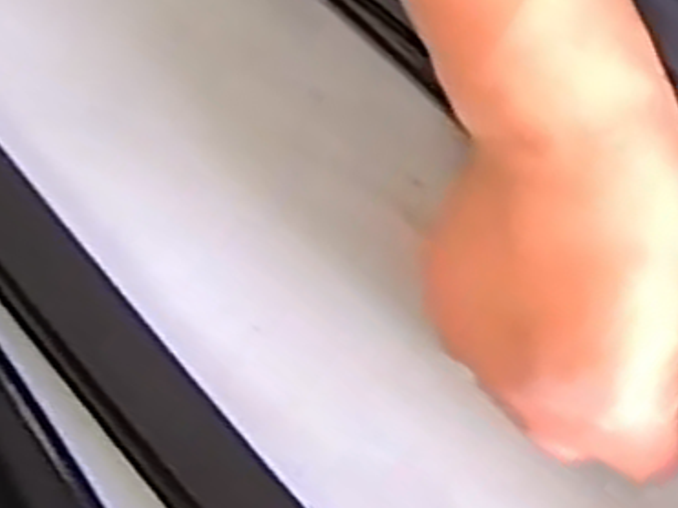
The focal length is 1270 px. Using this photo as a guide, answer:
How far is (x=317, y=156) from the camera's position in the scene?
441 millimetres

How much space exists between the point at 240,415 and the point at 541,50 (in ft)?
0.560

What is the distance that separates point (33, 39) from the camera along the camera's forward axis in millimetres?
468

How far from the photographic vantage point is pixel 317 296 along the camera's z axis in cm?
42.7

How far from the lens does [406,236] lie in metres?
0.428

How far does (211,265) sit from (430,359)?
81 millimetres

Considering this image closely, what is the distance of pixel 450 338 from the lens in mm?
357

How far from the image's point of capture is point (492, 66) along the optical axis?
314mm

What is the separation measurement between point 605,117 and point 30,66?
234 millimetres

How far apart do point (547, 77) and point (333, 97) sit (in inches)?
5.85

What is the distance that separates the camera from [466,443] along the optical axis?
0.401 meters

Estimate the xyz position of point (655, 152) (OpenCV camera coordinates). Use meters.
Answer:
(0.079, -0.026, 0.312)

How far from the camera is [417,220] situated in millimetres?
428

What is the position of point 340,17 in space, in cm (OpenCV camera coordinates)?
(0.2, -8.1, 44.7)

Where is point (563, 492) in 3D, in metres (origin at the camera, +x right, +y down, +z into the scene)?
(0.071, 0.075, 0.392)

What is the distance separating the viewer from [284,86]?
17.72 inches

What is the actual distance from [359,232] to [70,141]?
0.347 feet
